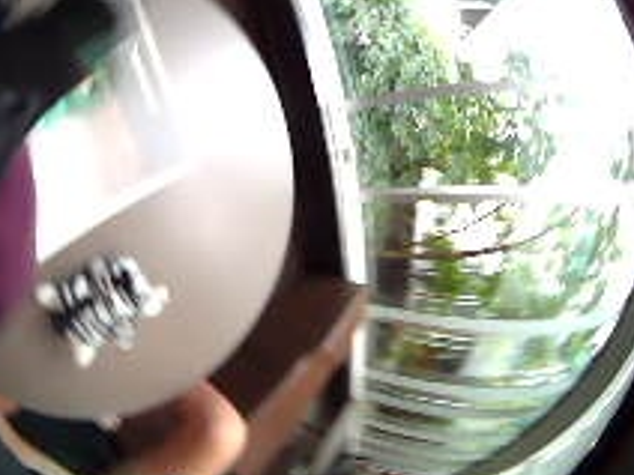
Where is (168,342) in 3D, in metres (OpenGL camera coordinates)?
(-0.250, -0.203, -0.339)

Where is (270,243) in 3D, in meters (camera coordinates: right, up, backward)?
(-0.117, -0.017, -0.577)

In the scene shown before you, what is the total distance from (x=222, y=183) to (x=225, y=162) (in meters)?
0.045

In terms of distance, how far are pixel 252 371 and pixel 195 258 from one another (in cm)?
76.7

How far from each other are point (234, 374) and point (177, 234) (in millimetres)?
826

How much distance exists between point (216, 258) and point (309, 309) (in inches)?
38.01

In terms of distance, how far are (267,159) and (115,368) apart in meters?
0.551

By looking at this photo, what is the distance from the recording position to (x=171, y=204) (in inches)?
12.78

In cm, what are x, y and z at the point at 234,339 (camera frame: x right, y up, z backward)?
(-17.7, -24.2, -48.6)

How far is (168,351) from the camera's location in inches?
13.34

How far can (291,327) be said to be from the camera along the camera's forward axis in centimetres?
117.9

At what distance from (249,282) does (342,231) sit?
99.1 centimetres

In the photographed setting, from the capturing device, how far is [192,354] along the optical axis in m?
0.386

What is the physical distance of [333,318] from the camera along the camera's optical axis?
1218 mm

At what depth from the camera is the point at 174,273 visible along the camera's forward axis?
0.344 meters

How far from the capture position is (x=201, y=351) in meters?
0.405

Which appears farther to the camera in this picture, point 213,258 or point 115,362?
point 213,258

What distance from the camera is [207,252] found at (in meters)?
0.404

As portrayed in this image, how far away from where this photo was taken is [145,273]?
0.964ft

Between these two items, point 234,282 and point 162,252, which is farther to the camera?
point 234,282

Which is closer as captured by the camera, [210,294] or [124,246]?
[124,246]
